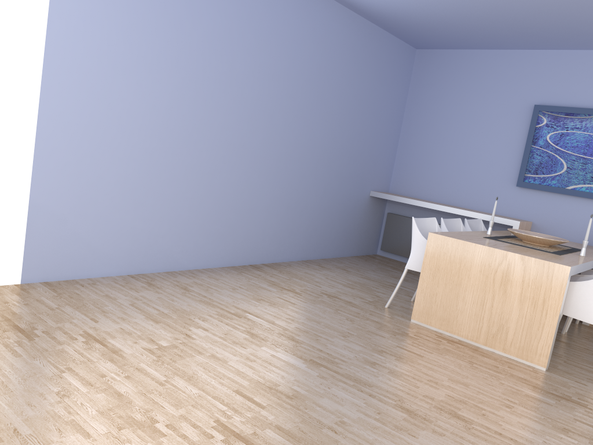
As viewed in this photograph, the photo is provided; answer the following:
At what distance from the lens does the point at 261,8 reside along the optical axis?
443 centimetres

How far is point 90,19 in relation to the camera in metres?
3.33

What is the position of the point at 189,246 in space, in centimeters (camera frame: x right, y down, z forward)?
(-92, 20, 438)

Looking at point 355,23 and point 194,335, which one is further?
point 355,23

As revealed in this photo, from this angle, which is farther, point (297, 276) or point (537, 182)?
point (537, 182)

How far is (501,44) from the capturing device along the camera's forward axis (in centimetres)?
569

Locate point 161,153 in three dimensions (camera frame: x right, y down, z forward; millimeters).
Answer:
(-1045, -535, 3967)

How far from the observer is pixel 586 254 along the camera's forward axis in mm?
4305

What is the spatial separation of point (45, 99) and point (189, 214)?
146 cm

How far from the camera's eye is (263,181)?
16.1ft

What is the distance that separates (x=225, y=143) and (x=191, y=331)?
6.33ft

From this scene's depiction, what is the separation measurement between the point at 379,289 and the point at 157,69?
278 centimetres

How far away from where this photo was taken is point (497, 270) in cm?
361

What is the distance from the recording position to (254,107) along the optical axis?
4.61 meters

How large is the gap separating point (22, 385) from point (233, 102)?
114 inches

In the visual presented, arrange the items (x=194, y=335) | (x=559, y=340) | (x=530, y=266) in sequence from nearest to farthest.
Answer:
(x=194, y=335)
(x=530, y=266)
(x=559, y=340)

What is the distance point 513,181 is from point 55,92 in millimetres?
4732

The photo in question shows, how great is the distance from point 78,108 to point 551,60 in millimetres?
4820

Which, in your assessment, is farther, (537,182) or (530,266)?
(537,182)

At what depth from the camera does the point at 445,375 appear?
304 centimetres

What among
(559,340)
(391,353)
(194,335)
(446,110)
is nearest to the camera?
(194,335)

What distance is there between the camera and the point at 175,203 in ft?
13.7

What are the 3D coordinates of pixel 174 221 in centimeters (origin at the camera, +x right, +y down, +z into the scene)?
(-100, -1, 420)
